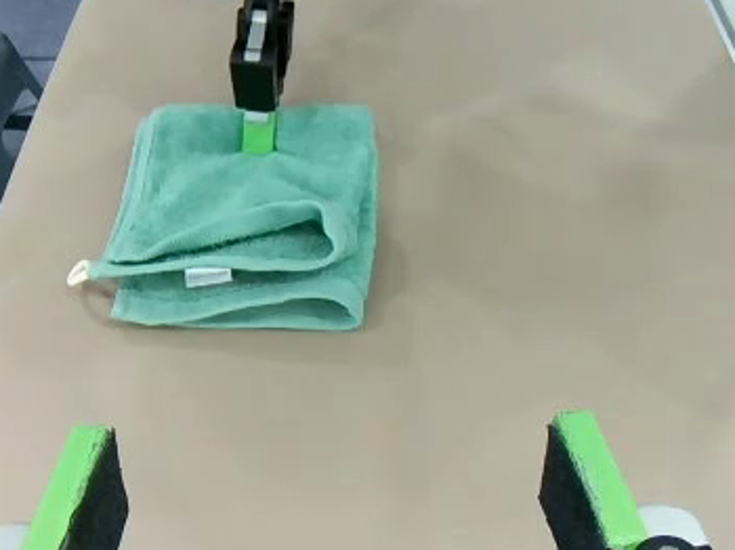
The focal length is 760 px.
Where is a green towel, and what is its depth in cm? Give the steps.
Location: (276, 227)
Opposite edges: (118, 217), (374, 217)
Size in the image = 374 - 118 = 256 px
Real size ~ 17.9 cm
Distance = focal length * real size / size in the image = 760 * 17.9 / 256 = 53.1 cm
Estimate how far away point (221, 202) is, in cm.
51.8
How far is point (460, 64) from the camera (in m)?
0.608
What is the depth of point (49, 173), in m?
0.561
